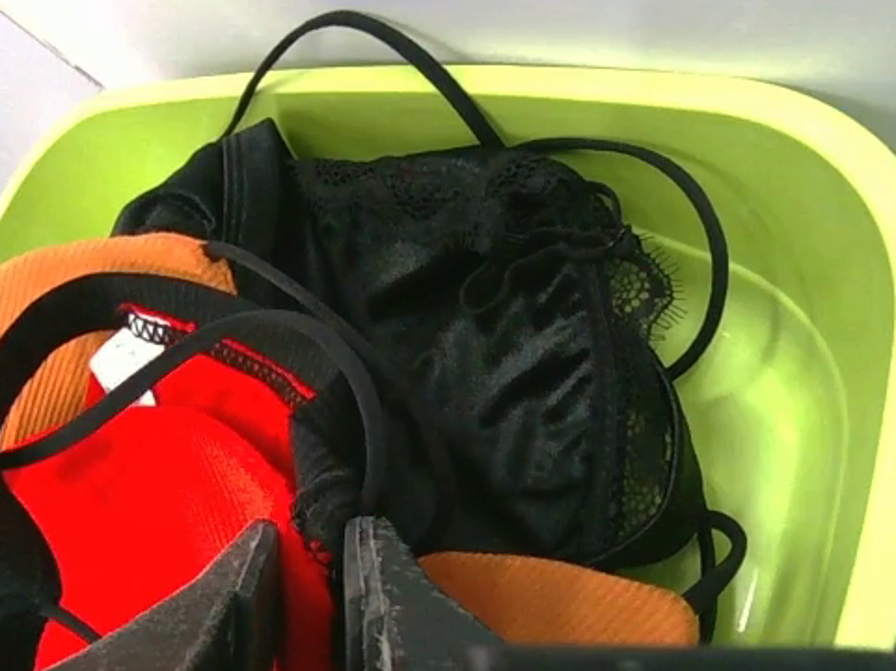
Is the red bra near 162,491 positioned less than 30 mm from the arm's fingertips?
no

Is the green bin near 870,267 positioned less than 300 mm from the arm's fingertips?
yes

